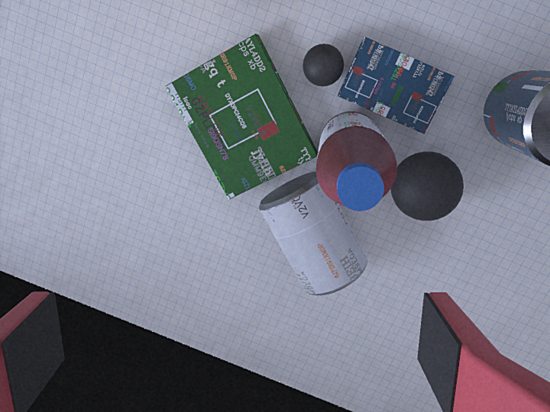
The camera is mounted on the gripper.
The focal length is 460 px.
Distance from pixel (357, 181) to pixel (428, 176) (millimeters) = 152
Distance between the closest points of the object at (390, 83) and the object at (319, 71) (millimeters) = 5
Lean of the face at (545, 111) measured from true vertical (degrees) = 90
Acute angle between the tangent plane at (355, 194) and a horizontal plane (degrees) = 0
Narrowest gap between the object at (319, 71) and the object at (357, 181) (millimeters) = 31
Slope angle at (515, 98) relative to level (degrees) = 90
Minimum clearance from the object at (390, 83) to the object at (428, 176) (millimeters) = 17
